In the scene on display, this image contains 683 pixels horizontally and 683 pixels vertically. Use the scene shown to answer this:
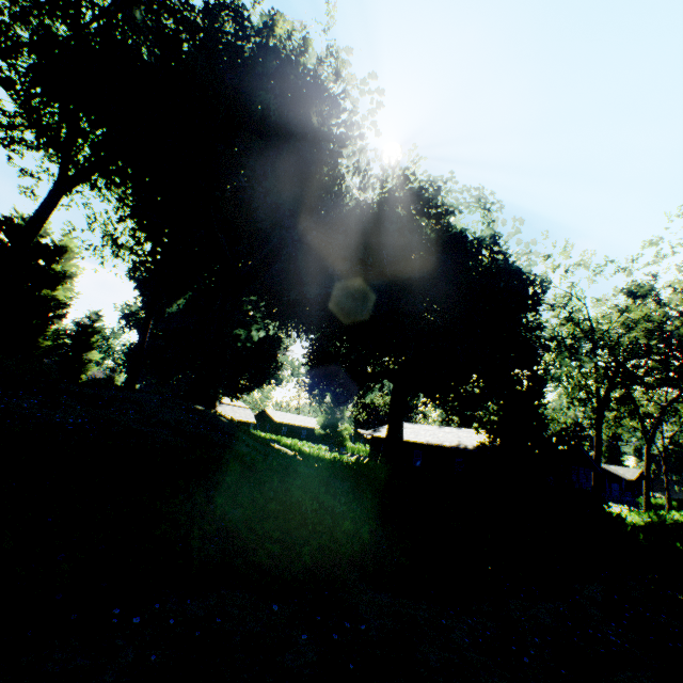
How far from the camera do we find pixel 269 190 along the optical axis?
68.4 ft

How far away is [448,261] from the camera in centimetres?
2784

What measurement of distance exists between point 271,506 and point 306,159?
18.1 m

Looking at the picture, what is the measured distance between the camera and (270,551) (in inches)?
251

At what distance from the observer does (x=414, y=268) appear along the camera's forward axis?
22.5 metres

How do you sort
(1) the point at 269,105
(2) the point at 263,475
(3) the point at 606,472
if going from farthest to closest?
(3) the point at 606,472
(1) the point at 269,105
(2) the point at 263,475

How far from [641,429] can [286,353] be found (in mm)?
44142

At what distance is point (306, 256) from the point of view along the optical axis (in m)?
28.3

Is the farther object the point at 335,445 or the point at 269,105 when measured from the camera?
the point at 335,445

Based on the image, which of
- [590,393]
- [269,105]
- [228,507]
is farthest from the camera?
[590,393]

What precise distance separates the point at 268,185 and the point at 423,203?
9.92 meters

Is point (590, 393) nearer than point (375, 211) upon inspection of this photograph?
No

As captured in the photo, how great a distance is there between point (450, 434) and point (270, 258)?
2613 cm

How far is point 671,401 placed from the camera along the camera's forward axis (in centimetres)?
3522

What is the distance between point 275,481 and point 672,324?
4032cm

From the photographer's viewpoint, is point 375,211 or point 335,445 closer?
point 375,211

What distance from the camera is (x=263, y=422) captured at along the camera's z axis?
7662cm

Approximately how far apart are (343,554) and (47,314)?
50.9 meters

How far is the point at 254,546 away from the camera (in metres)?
6.07

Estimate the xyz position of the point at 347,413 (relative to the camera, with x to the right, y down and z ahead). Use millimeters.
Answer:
(1341, 16453, 78000)

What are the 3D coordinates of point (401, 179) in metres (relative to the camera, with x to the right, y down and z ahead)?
(4.28, -11.49, 24.27)

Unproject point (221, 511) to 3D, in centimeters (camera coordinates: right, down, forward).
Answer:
(-191, 271, 543)

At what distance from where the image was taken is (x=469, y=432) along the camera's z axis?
36.8m
